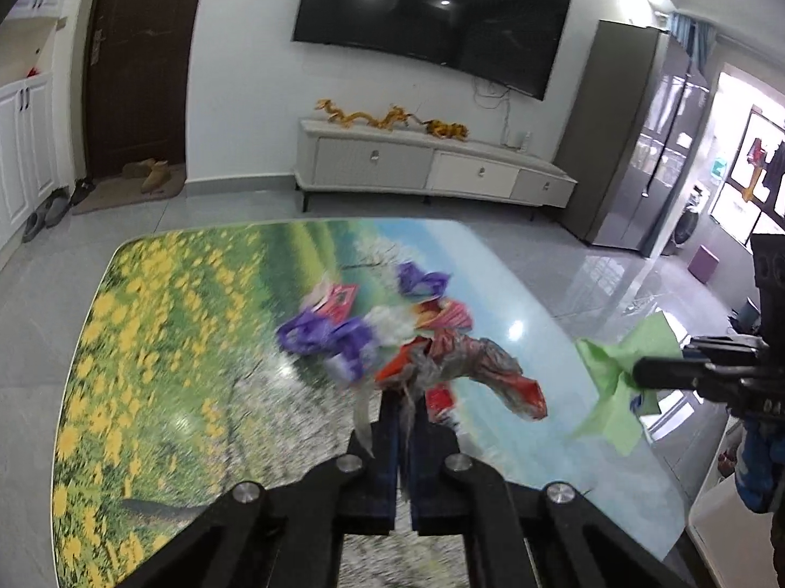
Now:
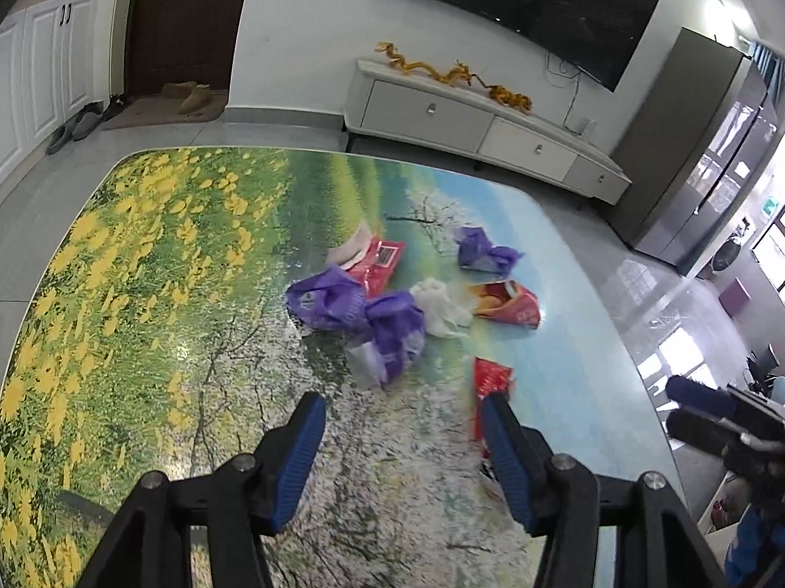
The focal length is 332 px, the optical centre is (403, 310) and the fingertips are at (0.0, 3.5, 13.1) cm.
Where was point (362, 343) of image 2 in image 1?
[333, 356]
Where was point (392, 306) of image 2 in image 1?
[349, 328]
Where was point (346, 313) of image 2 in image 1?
[320, 338]
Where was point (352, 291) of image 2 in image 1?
[322, 323]
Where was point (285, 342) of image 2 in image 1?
[282, 367]
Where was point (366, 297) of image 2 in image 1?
[332, 325]
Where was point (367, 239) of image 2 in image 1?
[328, 287]
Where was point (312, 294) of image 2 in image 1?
[294, 330]
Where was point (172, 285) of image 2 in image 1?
[190, 341]
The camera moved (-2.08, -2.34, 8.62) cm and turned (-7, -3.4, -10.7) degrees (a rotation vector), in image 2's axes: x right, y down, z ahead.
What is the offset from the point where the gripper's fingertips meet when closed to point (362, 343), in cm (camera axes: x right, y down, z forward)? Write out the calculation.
In image 1: (333, 356)
Lens distortion: small
Corrected for the turn = (333, 356) rotated by (7, 3.4, 10.7) degrees = (350, 303)
Shift in y = 303 − 343 = -40 px
Pixels from centre = 303 − 310 = -7 px
Depth = (focal length × move down − pixels from centre × move ahead) ÷ shift = (332 × (-2.34) − (-7) × 8.62) ÷ (-40) = (-776.88 − (-60.34)) ÷ (-40) = -716.54 ÷ (-40) = 17.9 cm
Right of the camera = (x − centre x) × depth ÷ focal length = (362 − 403) × 17.9 ÷ 332 = -2.2 cm
Down from the camera = (y − centre y) × depth ÷ focal length = (343 − 310) × 17.9 ÷ 332 = 1.8 cm
From the fingertips = (right, down, depth) − fingertips = (-2.2, 1.8, 17.9) − (0.0, 3.5, 13.1) = (-2.2, -1.7, 4.8) cm
Between the fingers? no
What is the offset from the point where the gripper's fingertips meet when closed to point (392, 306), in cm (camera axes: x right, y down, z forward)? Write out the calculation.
In image 1: (349, 328)
Lens distortion: small
Corrected for the turn = (349, 328) rotated by (7, 3.4, 10.7) degrees = (370, 279)
Shift in y = 279 − 306 = -27 px
Pixels from centre = 279 − 310 = -31 px
Depth = (focal length × move down − pixels from centre × move ahead) ÷ shift = (332 × (-2.34) − (-31) × 8.62) ÷ (-27) = (-776.88 − (-267.22)) ÷ (-27) = -509.66 ÷ (-27) = 18.9 cm
Right of the camera = (x − centre x) × depth ÷ focal length = (392 − 403) × 18.9 ÷ 332 = -0.6 cm
Down from the camera = (y − centre y) × depth ÷ focal length = (306 − 310) × 18.9 ÷ 332 = -0.2 cm
From the fingertips = (right, down, depth) − fingertips = (-0.6, -0.2, 18.9) − (0.0, 3.5, 13.1) = (-0.6, -3.7, 5.8) cm
Between the fingers? no
